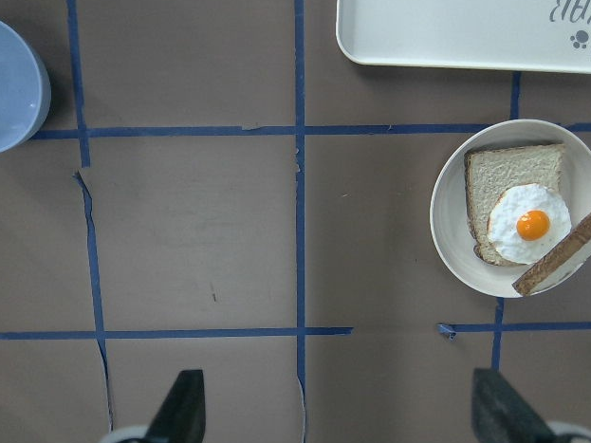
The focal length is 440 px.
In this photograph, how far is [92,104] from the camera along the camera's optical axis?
1.588ft

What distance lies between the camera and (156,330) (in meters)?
0.531

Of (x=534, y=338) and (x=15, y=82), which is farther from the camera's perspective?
(x=534, y=338)

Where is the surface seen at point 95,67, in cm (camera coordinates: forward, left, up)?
(47.7, 21.7, 16.7)

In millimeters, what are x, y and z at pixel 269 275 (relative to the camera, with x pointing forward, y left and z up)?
(519, 30, -64)

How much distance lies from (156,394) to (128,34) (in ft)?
1.380

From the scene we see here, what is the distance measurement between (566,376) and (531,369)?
0.047m

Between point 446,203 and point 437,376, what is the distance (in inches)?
8.58

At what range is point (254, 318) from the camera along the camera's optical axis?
1.733ft

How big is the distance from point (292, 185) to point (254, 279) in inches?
4.73

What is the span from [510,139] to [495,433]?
1.410 ft

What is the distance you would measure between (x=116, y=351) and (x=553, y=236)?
0.526 m

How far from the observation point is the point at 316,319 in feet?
1.734

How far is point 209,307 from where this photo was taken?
526 millimetres

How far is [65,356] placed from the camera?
0.536 metres

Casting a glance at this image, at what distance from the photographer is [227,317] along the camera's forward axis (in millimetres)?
528

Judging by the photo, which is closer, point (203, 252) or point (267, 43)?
point (267, 43)

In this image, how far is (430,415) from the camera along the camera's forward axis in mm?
552

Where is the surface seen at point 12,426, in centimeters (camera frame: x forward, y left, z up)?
(55.2, 35.5, -25.7)

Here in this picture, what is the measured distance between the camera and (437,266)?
1.699ft
